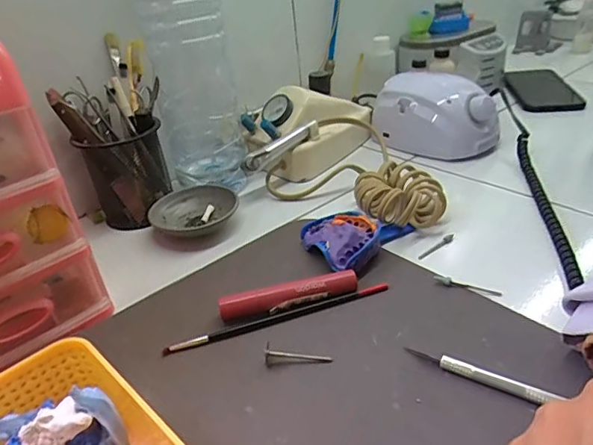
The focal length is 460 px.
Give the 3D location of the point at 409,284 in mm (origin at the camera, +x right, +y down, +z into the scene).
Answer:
(90, 49, 370)

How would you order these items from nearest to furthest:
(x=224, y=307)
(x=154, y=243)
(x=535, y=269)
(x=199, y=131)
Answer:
(x=224, y=307) → (x=154, y=243) → (x=199, y=131) → (x=535, y=269)

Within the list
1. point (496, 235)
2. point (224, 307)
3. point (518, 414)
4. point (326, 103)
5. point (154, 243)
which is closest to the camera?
point (518, 414)

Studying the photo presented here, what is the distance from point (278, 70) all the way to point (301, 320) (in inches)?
17.83

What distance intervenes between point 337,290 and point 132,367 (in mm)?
158

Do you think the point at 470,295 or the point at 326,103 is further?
the point at 326,103

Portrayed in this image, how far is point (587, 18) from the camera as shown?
89.6 centimetres

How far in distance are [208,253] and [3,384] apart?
22.9 centimetres

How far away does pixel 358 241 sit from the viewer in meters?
0.395

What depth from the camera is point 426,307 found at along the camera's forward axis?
345 mm

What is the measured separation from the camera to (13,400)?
25.0cm

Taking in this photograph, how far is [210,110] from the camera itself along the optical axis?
1.664 ft

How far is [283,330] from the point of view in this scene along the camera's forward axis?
1.092 ft

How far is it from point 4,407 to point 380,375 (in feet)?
0.704

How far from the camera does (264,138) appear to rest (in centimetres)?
54.7

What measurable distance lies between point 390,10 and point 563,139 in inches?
13.67

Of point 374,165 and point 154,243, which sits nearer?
point 154,243

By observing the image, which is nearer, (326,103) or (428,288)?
(428,288)

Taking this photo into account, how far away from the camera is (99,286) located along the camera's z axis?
1.225 ft

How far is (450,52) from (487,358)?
20.52 inches

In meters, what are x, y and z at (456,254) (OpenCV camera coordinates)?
(0.269, 0.055, 0.781)

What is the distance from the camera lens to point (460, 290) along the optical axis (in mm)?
354

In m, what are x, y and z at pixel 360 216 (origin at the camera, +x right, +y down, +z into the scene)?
(0.058, -0.005, 0.420)
